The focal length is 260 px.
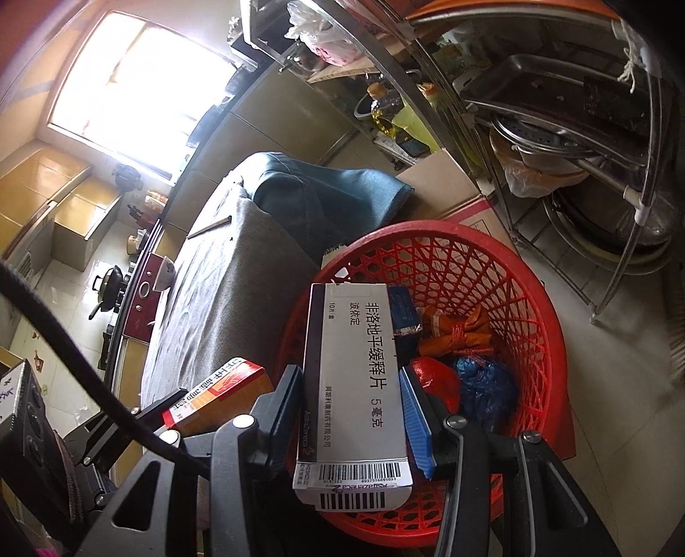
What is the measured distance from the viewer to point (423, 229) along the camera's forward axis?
185 millimetres

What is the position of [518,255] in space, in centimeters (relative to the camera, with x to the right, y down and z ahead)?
(19.7, -5.4, 25.2)

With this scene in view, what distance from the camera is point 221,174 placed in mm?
1365

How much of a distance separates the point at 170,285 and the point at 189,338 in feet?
1.545

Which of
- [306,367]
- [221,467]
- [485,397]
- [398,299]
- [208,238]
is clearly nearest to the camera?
[221,467]

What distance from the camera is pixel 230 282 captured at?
0.819 feet

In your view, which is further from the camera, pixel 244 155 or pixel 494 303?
pixel 244 155

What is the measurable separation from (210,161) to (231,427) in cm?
170.6

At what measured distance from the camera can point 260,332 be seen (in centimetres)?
24.2

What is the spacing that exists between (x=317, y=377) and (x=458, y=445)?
7.0 cm

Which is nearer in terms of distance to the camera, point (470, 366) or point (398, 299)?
point (470, 366)

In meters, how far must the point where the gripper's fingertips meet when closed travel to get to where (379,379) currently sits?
0.020

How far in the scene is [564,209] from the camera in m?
0.369

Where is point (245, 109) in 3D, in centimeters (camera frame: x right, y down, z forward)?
(-57.8, -110.1, 113.1)

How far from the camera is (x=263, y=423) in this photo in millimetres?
81

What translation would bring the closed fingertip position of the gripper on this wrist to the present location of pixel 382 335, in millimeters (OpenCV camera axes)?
(17, -20, 3)

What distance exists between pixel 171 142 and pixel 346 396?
2416 mm

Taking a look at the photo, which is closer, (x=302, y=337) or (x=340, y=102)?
(x=302, y=337)

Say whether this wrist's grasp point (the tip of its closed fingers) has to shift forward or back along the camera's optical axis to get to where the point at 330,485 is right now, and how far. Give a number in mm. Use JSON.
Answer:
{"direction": "back", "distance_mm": 50}

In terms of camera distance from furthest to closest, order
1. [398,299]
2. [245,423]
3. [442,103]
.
1. [442,103]
2. [398,299]
3. [245,423]

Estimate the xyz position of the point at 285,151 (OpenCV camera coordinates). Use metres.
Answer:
(-0.373, -0.914, 1.382)

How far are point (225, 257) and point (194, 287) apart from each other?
0.482 ft

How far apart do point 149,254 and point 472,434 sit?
5.401ft

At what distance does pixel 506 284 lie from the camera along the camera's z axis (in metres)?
0.149

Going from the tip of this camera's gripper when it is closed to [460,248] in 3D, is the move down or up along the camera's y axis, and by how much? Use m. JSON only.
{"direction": "up", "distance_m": 0.076}

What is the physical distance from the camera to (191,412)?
13.3 cm

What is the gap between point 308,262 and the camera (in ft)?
0.911
